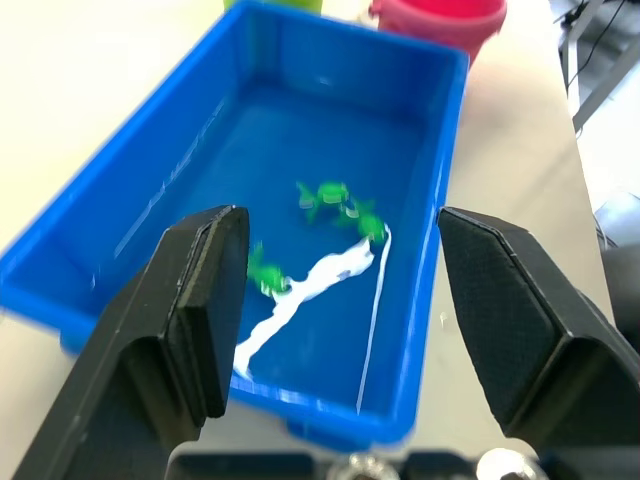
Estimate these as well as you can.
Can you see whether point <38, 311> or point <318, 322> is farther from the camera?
point <318, 322>
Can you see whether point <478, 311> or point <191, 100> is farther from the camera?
point <191, 100>
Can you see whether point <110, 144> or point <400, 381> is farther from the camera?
point <110, 144>
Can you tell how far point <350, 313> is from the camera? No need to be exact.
8 inches
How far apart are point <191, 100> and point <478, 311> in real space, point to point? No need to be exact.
9 inches
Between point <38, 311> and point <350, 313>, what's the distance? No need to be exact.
6 inches
